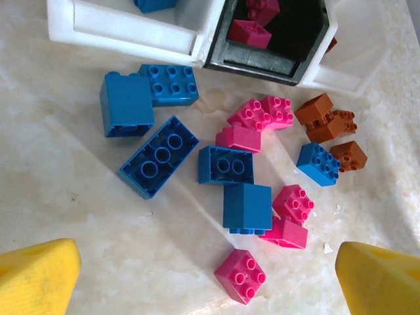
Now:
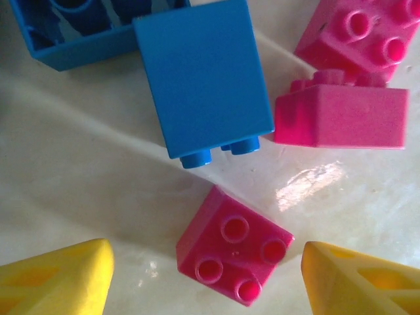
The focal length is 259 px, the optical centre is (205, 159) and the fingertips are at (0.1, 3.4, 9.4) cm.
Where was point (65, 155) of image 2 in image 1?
[185, 216]
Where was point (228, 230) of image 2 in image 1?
[249, 264]
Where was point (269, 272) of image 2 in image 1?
[258, 287]
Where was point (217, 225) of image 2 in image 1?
[245, 260]
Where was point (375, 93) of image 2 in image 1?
[299, 227]
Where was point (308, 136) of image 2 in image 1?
[278, 235]
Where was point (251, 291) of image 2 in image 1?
[251, 293]
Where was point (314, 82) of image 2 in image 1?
[282, 218]
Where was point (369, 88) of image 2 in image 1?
[298, 225]
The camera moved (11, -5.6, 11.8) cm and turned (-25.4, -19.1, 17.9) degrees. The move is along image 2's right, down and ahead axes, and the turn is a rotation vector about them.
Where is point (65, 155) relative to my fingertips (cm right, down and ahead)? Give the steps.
Match in image 1: (185, 216)
Lens distortion: small
Without the rotation = (185, 216) rotated by (25.4, 19.1, -17.9) degrees = (274, 89)
Parallax in x = 274 - 65 = 209 px
Pixels from centre = 274 - 205 = 69 px
Depth = (focal length * move right - pixels from centre * move ahead) / parallax = (259 * 11 - 69 * 11.8) / 209 = (2849 - 814.2) / 209 = 2034.8 / 209 = 9.7 cm
Right of the camera = (x - centre x) * depth / focal length = (65 - 205) * 9.7 / 259 = -5.2 cm
Down from the camera = (y - centre y) * depth / focal length = (155 - 159) * 9.7 / 259 = -0.1 cm
Offset = (right, down, depth) - fingertips = (-5.2, -0.1, 9.7) - (0.1, 3.4, 9.4) = (-5.3, -3.5, 0.3) cm
Would closing now pinch that exact spot? no
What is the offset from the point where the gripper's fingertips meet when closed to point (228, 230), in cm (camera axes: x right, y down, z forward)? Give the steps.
Match in image 1: (249, 264)
Lens distortion: small
Without the rotation = (249, 264) rotated by (25.4, 19.1, -17.9) degrees = (356, 116)
Parallax in x = 356 - 228 = 128 px
Pixels from centre = 356 - 205 = 151 px
Depth = (focal length * move right - pixels from centre * move ahead) / parallax = (259 * 11 - 151 * 11.8) / 128 = (2849 - 1781.8) / 128 = 1067.2 / 128 = 8.3 cm
Right of the camera = (x - centre x) * depth / focal length = (228 - 205) * 8.3 / 259 = 0.7 cm
Down from the camera = (y - centre y) * depth / focal length = (230 - 159) * 8.3 / 259 = 2.3 cm
Offset = (right, down, depth) - fingertips = (0.7, 2.3, 8.3) - (0.1, 3.4, 9.4) = (0.6, -1.1, -1.1) cm
Would closing now pinch that exact spot? maybe
